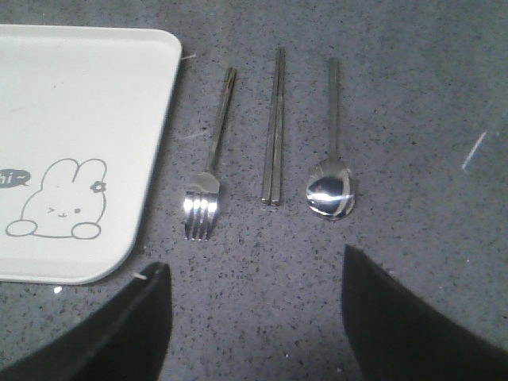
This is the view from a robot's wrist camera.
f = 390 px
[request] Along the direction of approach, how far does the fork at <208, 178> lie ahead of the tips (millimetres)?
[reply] 184
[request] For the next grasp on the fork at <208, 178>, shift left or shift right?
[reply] left
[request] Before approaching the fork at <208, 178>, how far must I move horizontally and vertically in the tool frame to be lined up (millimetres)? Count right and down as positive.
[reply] [-38, 33]
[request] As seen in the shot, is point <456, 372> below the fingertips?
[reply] yes
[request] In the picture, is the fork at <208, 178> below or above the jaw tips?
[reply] above
